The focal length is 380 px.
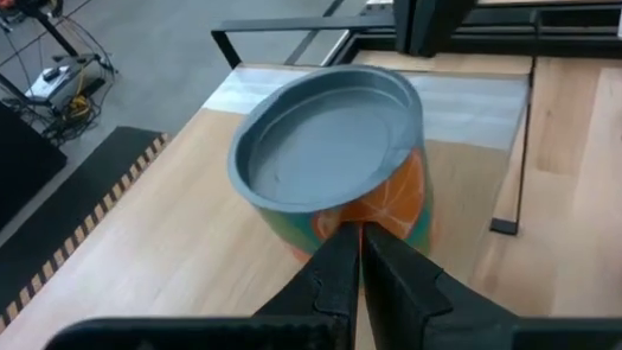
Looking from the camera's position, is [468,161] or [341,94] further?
[468,161]

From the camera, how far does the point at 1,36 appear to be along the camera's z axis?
3645 millimetres

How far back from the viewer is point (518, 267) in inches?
10.56

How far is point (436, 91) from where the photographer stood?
0.633 feet

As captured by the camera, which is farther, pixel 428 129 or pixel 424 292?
pixel 428 129

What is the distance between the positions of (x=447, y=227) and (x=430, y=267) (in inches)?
3.02

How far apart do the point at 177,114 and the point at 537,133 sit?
2247mm

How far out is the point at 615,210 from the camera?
269 mm

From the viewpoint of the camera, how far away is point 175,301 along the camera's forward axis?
0.17 meters

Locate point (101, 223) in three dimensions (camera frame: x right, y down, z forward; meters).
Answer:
(-0.119, 0.028, 0.221)

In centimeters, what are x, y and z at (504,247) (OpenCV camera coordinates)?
(14.4, 5.4, 28.1)

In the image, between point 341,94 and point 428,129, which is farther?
point 428,129

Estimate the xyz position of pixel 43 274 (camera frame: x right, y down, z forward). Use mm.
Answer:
(-1117, 416, 1632)

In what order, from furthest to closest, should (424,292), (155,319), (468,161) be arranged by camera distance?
(468,161), (424,292), (155,319)

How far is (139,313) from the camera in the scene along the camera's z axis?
172 mm

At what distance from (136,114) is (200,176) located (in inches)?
99.17

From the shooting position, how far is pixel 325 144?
12.4cm

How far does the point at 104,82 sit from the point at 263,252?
3.25 metres

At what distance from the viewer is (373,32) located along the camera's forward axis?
487 mm

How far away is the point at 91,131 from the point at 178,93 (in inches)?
24.33

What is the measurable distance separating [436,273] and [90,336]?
0.187 ft

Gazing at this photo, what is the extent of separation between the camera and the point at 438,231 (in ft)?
0.48

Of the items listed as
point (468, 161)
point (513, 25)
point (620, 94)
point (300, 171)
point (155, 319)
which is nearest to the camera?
point (155, 319)
